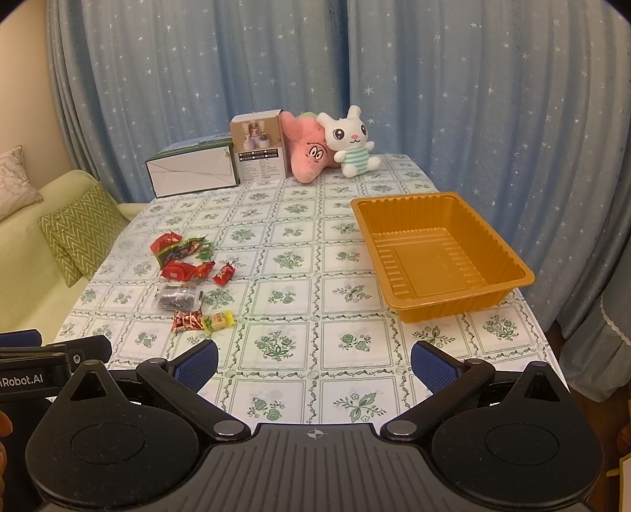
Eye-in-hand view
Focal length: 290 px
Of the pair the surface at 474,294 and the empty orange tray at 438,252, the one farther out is the empty orange tray at 438,252.
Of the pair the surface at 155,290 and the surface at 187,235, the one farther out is the surface at 187,235.
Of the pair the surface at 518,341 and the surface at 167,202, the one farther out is the surface at 167,202.
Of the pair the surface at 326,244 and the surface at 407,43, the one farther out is the surface at 407,43.
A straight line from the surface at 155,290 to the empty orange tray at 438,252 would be 49.7 cm long.
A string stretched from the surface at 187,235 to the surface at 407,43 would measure 84.4 cm.
